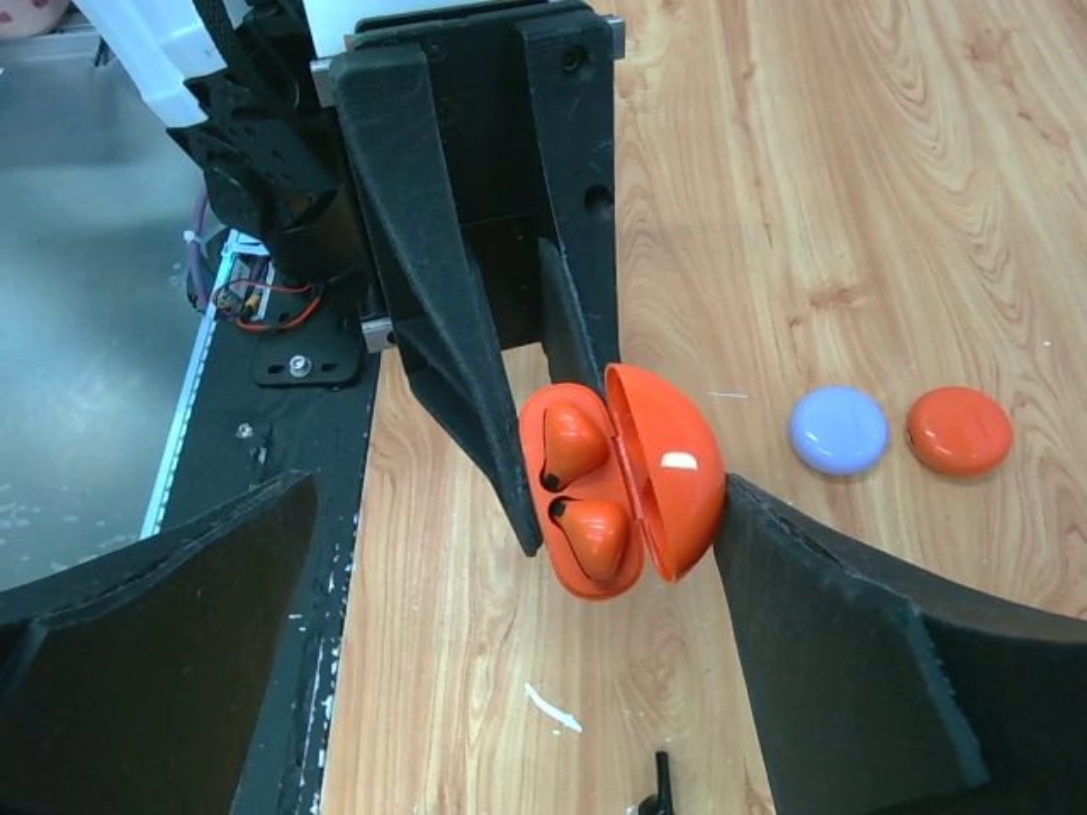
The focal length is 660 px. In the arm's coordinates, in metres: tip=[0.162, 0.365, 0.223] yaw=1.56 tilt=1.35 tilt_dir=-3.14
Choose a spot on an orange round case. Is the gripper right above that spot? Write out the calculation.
Orange round case: pixel (624, 467)
Going straight down, the gripper lands at: (515, 507)
Offset right in the image ≈ 0.025 m
Offset up in the image ≈ 0.000 m
Image right, in the arm's axes = (cos(yaw), sin(yaw)) = (cos(1.56), sin(1.56)) = (0.011, 1.000)
Image up, in the arm's axes = (-sin(yaw), cos(yaw)) = (-1.000, 0.011)
Move = offset right × image right + offset up × image up = 0.025 × (0.011, 1.000) + 0.000 × (-1.000, 0.011) = (0.000, 0.025) m
Goal = tip + move = (0.162, 0.365) + (0.000, 0.025) = (0.162, 0.390) m
Distance to move = √(0.000² + 0.025²) = 0.025 m
Lined up (within 0.02 m)? 0.025 ≥ 0.02, so no
